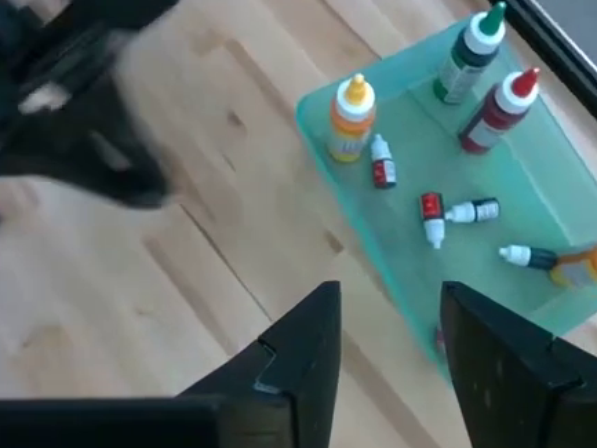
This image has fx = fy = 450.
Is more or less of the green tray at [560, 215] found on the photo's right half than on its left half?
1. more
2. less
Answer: 1
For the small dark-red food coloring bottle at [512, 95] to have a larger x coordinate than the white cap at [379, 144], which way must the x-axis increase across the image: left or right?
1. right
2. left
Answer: 1
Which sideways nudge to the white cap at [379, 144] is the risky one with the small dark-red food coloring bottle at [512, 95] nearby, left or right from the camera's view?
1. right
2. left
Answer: 1
